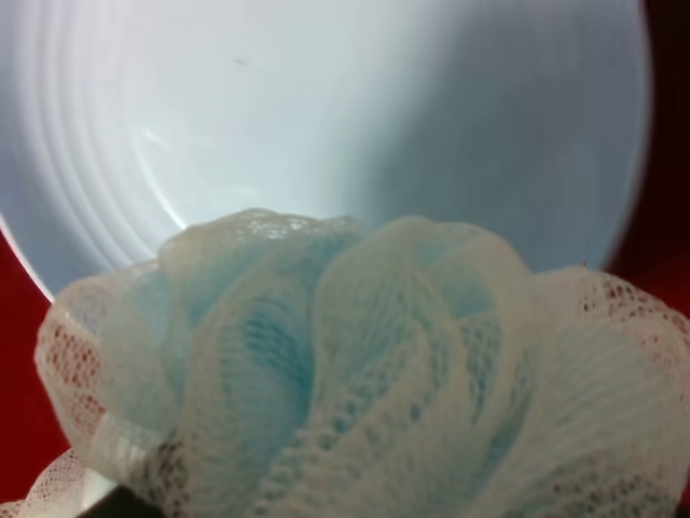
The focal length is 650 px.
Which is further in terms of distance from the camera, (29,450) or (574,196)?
(29,450)

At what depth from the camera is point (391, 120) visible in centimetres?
24.2

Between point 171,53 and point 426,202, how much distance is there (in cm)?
11.0

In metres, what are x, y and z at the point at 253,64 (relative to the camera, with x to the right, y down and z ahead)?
(-0.033, -0.071, 0.244)

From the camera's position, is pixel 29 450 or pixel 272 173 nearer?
pixel 272 173

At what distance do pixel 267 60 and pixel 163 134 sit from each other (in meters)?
0.05

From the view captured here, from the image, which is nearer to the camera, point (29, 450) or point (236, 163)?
point (236, 163)

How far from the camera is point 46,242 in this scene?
0.855ft

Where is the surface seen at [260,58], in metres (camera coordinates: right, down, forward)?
(-0.031, -0.072, 0.243)

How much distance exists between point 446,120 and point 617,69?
59 millimetres

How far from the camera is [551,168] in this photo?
23.7 centimetres

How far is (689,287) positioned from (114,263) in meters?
0.23

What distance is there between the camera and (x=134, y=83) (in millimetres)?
251

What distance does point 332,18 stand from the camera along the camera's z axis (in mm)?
234

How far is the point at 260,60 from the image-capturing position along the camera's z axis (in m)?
0.24

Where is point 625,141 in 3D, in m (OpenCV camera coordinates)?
(0.099, -0.040, 0.231)

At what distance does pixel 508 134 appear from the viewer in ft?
0.78

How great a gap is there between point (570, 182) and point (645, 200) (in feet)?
0.10

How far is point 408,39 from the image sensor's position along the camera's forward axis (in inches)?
9.14

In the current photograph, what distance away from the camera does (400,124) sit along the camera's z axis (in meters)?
0.24

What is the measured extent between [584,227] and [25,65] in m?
0.22
